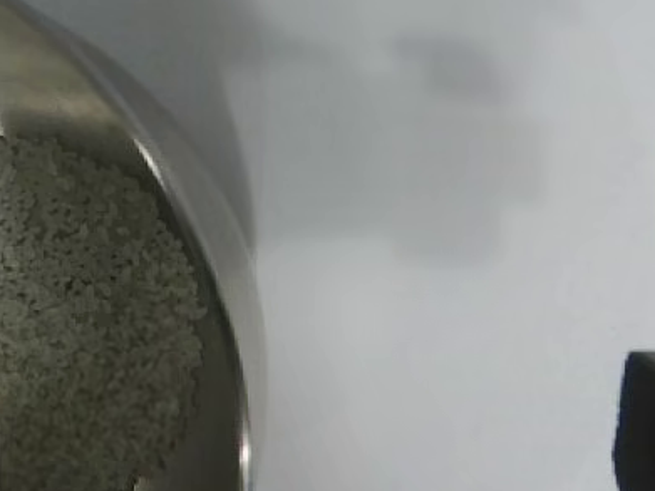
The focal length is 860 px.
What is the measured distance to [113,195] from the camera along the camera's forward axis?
0.24 metres

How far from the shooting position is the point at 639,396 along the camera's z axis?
0.388 ft

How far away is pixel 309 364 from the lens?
0.802ft

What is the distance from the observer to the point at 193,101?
0.24m

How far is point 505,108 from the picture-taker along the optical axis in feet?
0.74

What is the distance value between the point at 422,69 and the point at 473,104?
0.02 meters

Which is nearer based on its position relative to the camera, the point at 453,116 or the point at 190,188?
the point at 190,188

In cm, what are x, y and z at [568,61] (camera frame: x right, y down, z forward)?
(6.1, -4.7, 22.0)

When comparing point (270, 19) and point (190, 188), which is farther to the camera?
point (270, 19)

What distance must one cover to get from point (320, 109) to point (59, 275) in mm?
88

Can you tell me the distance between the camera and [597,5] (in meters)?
0.22

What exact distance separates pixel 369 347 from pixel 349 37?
0.09 metres

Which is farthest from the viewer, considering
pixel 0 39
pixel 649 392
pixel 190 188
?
pixel 0 39

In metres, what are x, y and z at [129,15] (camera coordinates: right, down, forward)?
(-0.056, -0.066, 0.241)

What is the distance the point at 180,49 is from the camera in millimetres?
239

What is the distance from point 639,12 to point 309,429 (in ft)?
0.46

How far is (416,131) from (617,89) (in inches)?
2.00

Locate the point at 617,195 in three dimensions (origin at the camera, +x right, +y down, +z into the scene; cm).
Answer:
(7.3, -1.3, 22.2)

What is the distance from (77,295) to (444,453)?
0.11 metres

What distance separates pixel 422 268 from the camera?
234 millimetres

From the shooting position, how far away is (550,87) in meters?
0.22

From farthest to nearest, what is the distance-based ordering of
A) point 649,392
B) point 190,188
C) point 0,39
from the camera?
point 0,39 → point 190,188 → point 649,392

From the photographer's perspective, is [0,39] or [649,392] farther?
[0,39]
